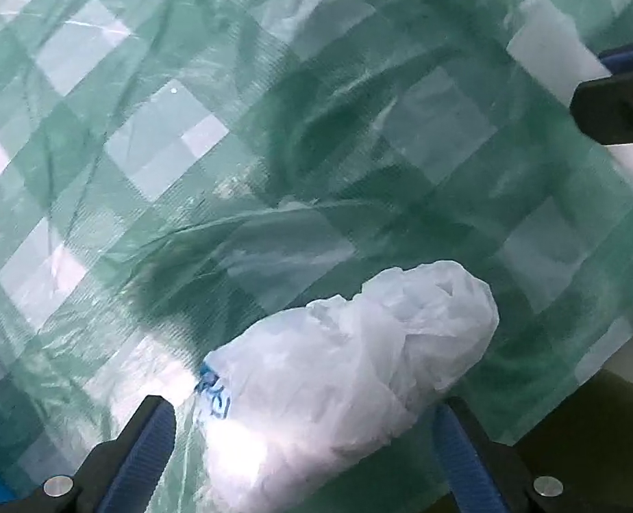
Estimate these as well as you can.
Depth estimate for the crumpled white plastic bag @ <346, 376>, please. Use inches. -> roughly 4.2 in
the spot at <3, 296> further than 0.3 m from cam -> nope
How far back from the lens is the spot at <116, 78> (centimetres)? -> roughly 13.3 cm
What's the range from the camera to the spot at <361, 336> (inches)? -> roughly 4.3 in
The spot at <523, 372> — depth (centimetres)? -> roughly 14.2 cm
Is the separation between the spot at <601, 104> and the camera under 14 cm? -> yep
